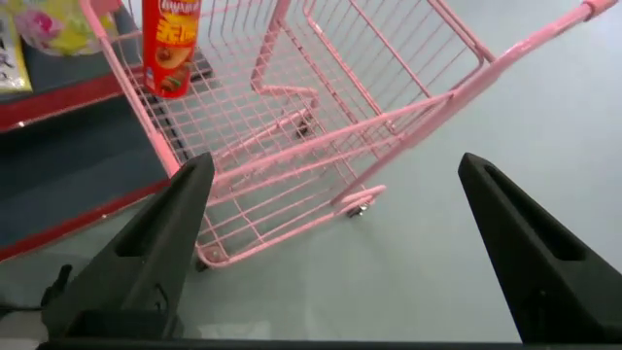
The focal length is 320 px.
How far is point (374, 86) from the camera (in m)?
1.430
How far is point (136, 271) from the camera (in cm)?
6.9
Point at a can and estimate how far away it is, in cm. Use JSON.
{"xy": [171, 44], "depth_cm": 41.0}
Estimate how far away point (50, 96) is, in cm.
56.6
